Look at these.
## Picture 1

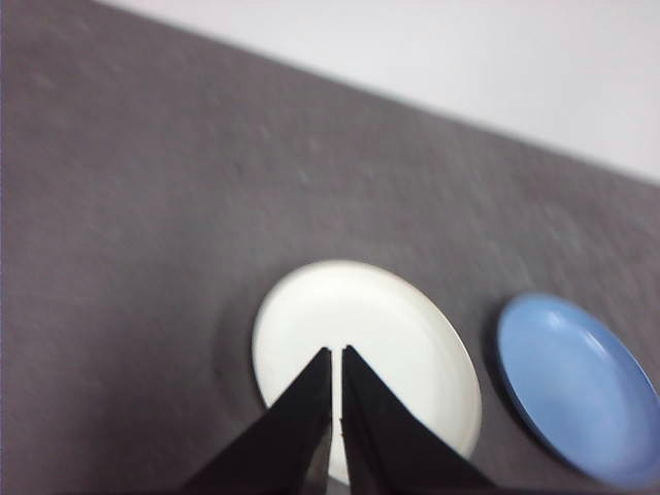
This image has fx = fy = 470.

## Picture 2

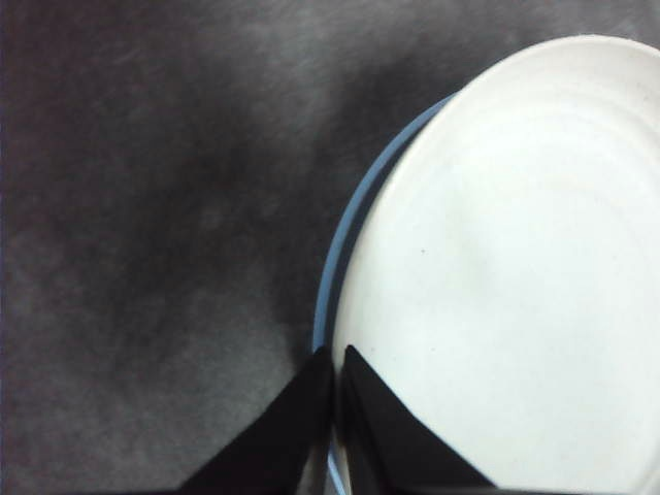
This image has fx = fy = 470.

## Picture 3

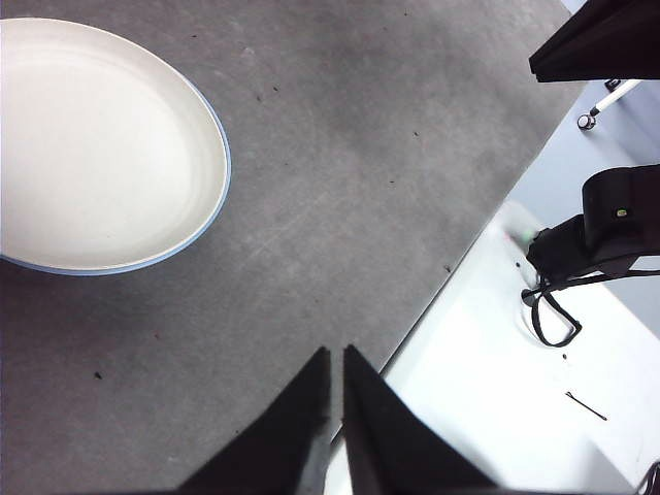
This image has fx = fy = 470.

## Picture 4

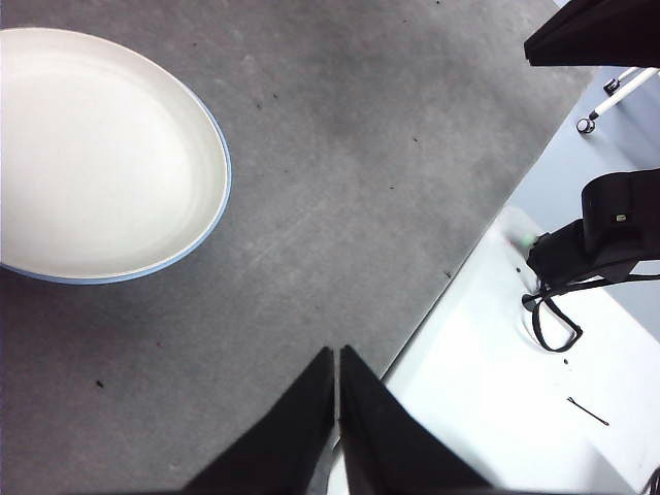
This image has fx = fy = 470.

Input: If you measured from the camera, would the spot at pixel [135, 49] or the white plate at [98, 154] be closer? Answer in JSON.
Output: {"result": "white plate at [98, 154]"}
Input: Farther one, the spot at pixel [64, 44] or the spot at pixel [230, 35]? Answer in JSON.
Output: {"result": "spot at pixel [230, 35]"}
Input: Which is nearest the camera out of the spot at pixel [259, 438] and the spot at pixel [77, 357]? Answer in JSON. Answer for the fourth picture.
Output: {"result": "spot at pixel [259, 438]"}
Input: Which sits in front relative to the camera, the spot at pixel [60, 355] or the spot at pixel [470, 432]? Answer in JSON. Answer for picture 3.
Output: {"result": "spot at pixel [60, 355]"}
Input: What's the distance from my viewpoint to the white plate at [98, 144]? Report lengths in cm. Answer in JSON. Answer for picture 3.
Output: {"result_cm": 33.8}
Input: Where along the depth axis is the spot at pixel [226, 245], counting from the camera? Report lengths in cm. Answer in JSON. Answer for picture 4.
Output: {"result_cm": 38.4}
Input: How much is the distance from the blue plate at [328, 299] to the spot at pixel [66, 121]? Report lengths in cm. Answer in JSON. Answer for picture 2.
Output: {"result_cm": 10.0}
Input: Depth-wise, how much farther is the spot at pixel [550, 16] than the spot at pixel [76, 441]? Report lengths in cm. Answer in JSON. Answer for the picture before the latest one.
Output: {"result_cm": 49.6}
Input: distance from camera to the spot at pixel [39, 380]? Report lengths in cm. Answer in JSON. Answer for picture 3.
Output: {"result_cm": 29.0}
